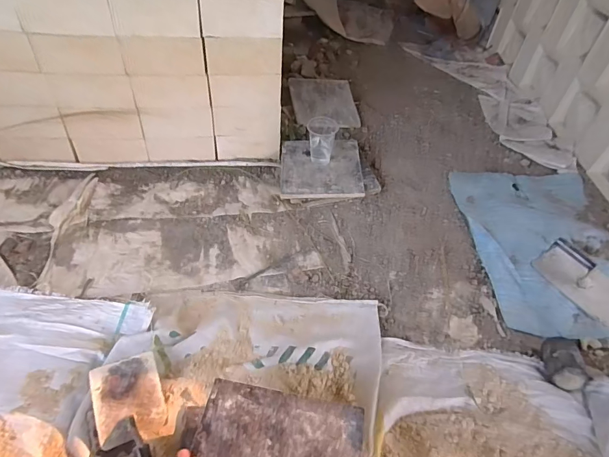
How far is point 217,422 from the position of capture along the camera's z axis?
593mm

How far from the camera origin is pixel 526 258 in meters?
1.008

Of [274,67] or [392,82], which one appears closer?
[274,67]

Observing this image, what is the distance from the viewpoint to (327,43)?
5.850ft

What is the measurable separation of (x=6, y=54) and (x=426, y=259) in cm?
114.0

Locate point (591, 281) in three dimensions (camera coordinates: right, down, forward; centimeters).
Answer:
(71.6, 13.2, 96.5)

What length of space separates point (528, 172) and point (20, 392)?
4.650 feet

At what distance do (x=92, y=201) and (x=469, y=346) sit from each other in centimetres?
102.2

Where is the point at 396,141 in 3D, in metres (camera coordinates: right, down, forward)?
(0.320, -0.304, 1.348)

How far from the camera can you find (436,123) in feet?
4.691

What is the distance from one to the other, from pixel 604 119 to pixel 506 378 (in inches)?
35.22

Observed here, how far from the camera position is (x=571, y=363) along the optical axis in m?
0.763

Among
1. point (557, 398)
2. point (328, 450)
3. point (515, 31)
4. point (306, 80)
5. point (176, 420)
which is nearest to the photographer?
point (328, 450)

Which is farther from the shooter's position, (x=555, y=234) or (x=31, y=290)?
(x=555, y=234)

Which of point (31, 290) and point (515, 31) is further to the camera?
point (515, 31)

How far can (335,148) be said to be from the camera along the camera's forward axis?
1208 millimetres

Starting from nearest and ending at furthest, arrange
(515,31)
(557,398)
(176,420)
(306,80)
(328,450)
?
(328,450)
(176,420)
(557,398)
(306,80)
(515,31)

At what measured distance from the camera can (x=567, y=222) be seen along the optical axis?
1.089 meters

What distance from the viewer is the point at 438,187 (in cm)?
118.8

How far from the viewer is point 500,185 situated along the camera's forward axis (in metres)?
1.196

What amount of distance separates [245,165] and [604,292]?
40.07 inches

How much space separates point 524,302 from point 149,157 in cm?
109.1

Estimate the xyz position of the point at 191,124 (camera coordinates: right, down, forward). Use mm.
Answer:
(-330, -304, 1129)
